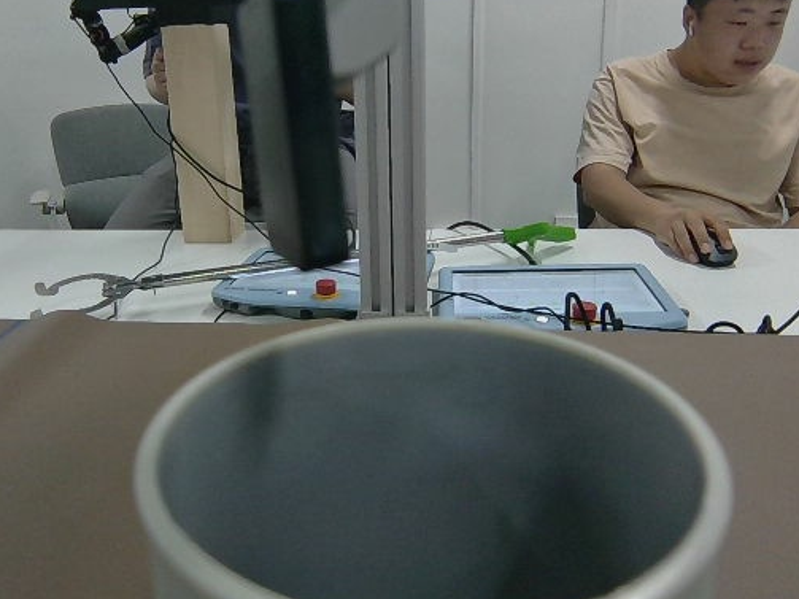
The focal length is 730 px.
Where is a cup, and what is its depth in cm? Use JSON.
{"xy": [380, 464], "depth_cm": 14.7}
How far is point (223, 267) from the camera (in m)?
1.113
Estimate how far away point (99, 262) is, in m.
1.274
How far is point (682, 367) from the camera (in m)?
0.623
